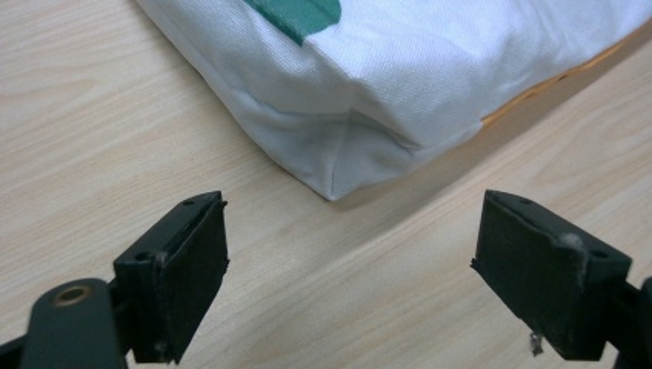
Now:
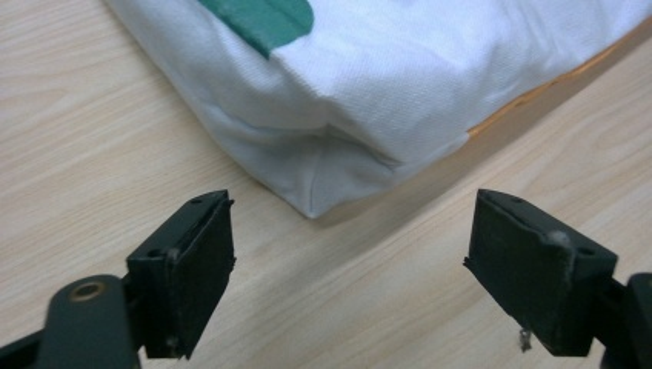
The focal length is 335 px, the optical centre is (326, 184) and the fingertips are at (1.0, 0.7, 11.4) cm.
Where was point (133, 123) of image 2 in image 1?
[160, 112]
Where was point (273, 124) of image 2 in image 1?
[300, 109]
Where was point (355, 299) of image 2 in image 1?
[373, 277]
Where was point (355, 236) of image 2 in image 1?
[373, 218]
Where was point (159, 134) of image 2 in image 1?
[185, 122]
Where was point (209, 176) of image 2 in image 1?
[233, 161]
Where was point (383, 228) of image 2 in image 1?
[400, 211]
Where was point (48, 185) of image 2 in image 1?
[81, 168]
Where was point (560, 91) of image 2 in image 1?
[570, 84]
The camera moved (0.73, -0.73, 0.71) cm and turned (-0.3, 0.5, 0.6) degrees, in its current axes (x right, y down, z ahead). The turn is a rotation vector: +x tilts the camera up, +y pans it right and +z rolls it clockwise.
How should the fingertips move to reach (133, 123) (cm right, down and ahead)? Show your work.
Match in image 1: (160, 112)
Lens distortion: small
Corrected for the turn = (160, 112) rotated by (0.3, -0.5, -0.6) degrees = (155, 112)
Shift in x = 155 - 133 = 22 px
Pixels from centre = 155 - 326 = -171 px
Depth = (focal length · move right - pixels from centre · move ahead) / shift = (335 · 0.73 - (-171) · 0.71) / 22 = (244.55 - (-121.41)) / 22 = 365.96 / 22 = 16.6 cm
Right of the camera ≈ -9.7 cm
Down from the camera ≈ -3.1 cm
Offset = (right, down, depth) - fingertips = (-9.7, -3.1, 16.6) - (1.0, 0.7, 11.4) = (-10.7, -3.8, 5.2) cm
If I closed now, would that point be between the fingertips? no
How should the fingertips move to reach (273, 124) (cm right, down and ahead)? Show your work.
Match in image 1: (300, 109)
Lens distortion: small
Corrected for the turn = (300, 109) rotated by (0.3, -0.5, -0.6) degrees = (296, 107)
Shift in x = 296 - 273 = 23 px
Pixels from centre = 296 - 326 = -30 px
Depth = (focal length · move right - pixels from centre · move ahead) / shift = (335 · 0.73 - (-30) · 0.71) / 23 = (244.55 - (-21.3)) / 23 = 265.85 / 23 = 11.6 cm
Right of the camera = (x - centre x) · depth / focal length = (273 - 326) · 11.6 / 335 = -1.8 cm
Down from the camera = (y - centre y) · depth / focal length = (124 - 184) · 11.6 / 335 = -2.1 cm
Offset = (right, down, depth) - fingertips = (-1.8, -2.1, 11.6) - (1.0, 0.7, 11.4) = (-2.8, -2.8, 0.2) cm
If I closed now, would that point be between the fingertips? no
